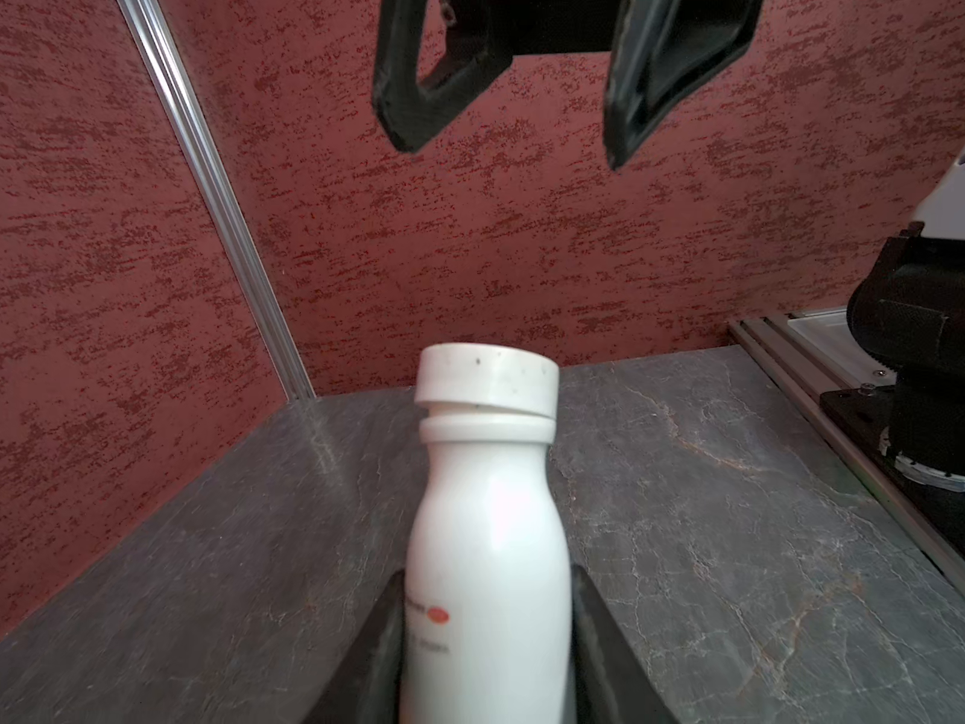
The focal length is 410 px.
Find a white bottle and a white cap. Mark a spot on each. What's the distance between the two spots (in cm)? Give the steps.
White bottle: at (488, 566), depth ~ 7.1 cm
White cap: at (493, 375), depth ~ 7.9 cm
Difference in the image plane ~ 3.1 cm
Depth difference = 7.9 - 7.1 = 0.8 cm
Total distance = sqrt(difference in the image plane**2 + depth difference**2) = sqrt(3.1**2 + 0.8**2) = 3.2 cm
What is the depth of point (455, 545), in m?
0.073
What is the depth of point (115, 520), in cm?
47.5
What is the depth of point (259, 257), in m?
0.689
